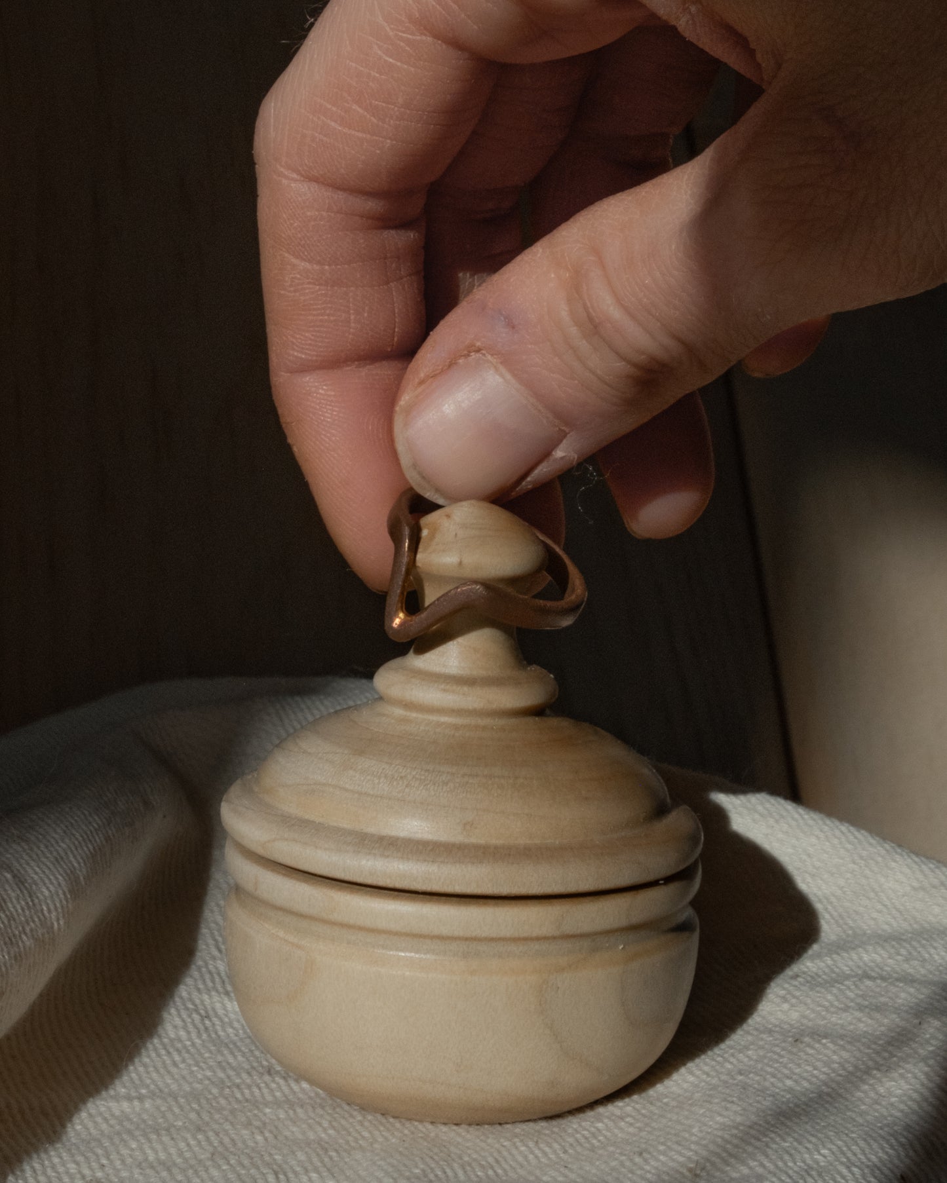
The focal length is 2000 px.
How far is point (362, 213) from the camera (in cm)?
27.4
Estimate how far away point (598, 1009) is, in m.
0.21
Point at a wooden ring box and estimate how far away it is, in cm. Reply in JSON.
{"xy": [459, 876], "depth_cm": 20.3}
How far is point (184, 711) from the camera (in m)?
0.28
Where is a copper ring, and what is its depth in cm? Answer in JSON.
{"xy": [472, 588], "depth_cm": 22.2}
